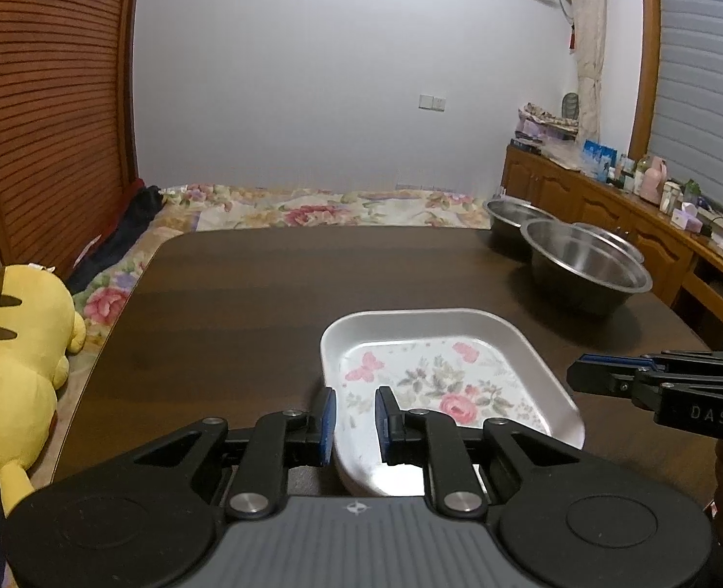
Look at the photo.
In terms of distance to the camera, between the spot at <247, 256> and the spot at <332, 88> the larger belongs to the spot at <332, 88>.
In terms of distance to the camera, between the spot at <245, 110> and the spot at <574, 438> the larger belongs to the spot at <245, 110>.
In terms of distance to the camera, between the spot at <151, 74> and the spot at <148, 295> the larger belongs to the spot at <151, 74>.
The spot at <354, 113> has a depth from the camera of 7 feet.
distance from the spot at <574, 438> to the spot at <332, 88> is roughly 7 feet
